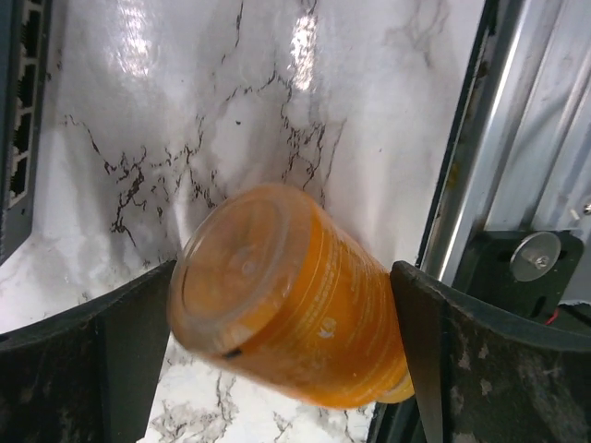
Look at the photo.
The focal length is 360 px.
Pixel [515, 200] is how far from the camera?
The depth is 18.3 cm.
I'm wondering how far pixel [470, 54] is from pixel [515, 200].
It's about 8.0 cm.
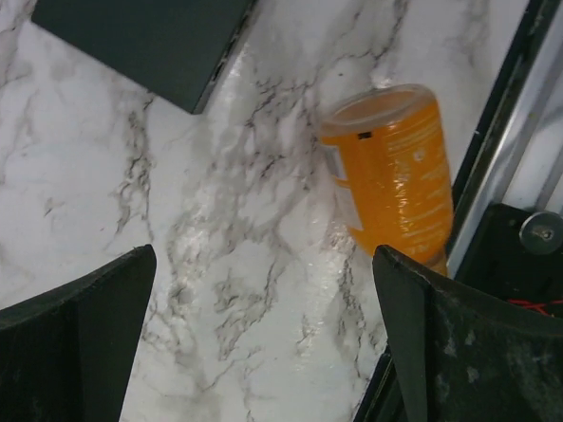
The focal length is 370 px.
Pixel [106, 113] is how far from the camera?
The depth is 23.3 cm.
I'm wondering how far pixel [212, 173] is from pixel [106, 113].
It's about 7.6 cm.
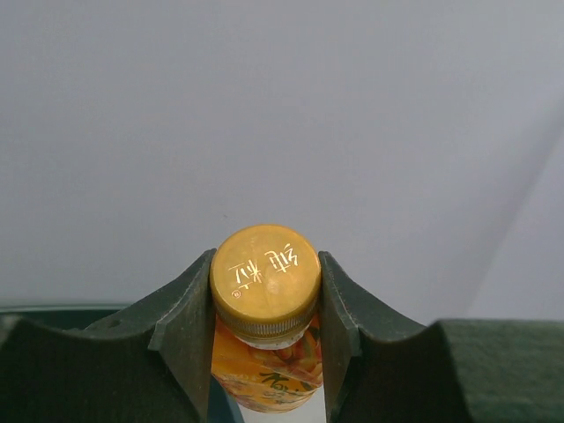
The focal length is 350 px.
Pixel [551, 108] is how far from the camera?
The depth is 61.5 cm.
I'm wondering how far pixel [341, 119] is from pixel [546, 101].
It's about 40.8 cm.
